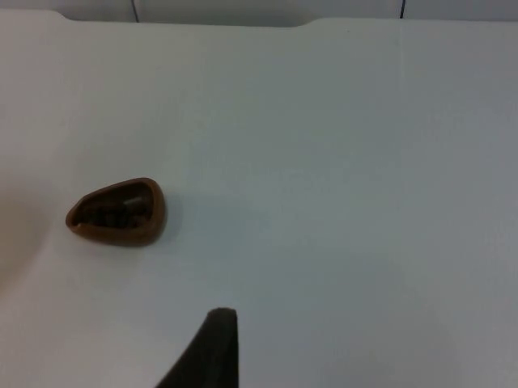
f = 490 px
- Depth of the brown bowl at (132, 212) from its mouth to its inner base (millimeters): 21
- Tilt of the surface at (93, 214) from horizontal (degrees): 20
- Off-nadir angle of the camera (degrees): 41
